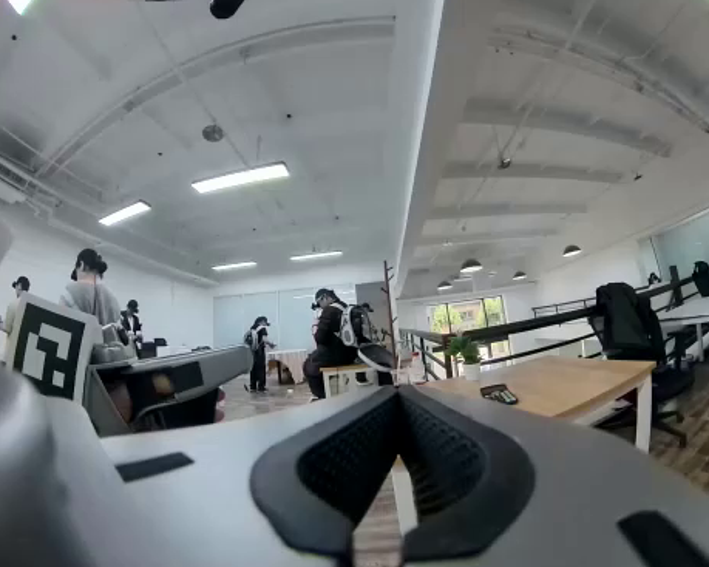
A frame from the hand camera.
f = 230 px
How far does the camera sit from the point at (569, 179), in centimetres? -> Close to 366 centimetres.
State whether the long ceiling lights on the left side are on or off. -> Switched on
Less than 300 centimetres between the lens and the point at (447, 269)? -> No.
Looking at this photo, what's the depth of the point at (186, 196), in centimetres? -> The depth is 407 centimetres.
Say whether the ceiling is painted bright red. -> No, it is white.
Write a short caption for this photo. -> A gripper's view of a bright white room with people wearing caps, wooden tables and a potted plant.
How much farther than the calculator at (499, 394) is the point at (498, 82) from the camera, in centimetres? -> Close to 108 centimetres.
